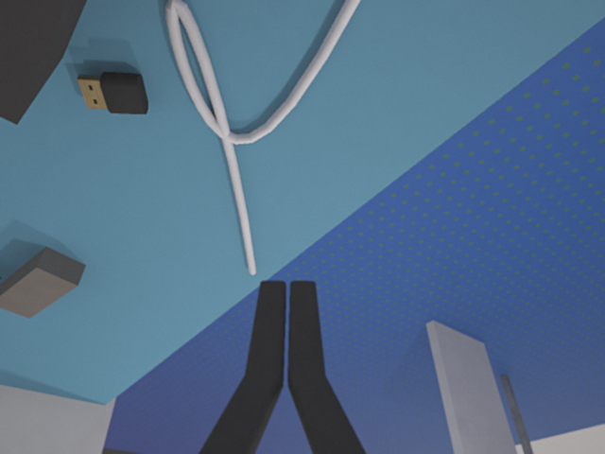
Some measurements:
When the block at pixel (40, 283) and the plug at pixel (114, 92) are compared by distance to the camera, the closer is the plug.
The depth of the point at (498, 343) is eight feet.
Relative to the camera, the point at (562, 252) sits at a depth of six feet.
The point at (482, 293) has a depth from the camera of seven feet.
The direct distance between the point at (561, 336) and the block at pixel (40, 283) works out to nine feet.
